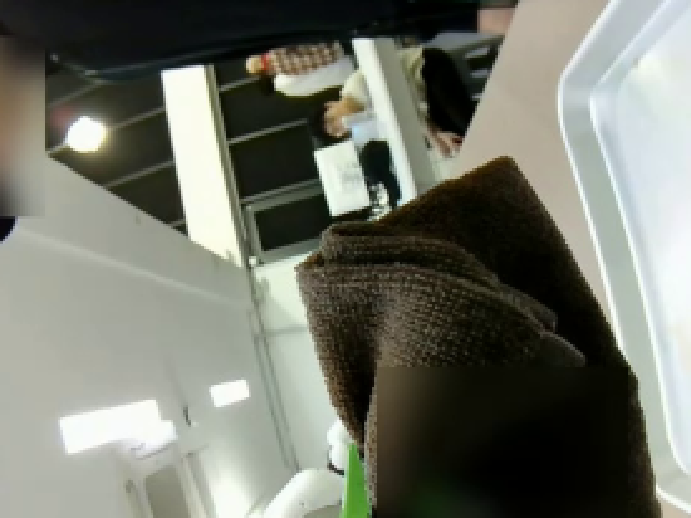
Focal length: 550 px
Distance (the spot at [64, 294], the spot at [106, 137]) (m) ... 3.77
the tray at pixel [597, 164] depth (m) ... 0.43
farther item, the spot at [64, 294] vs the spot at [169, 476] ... spot at [169, 476]
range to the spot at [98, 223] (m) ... 3.18
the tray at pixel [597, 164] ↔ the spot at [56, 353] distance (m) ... 2.61
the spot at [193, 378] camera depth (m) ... 3.92
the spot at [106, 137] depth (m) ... 5.79
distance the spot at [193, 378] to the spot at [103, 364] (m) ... 1.20
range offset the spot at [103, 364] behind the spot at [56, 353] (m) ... 0.38
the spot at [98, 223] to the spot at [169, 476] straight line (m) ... 1.62
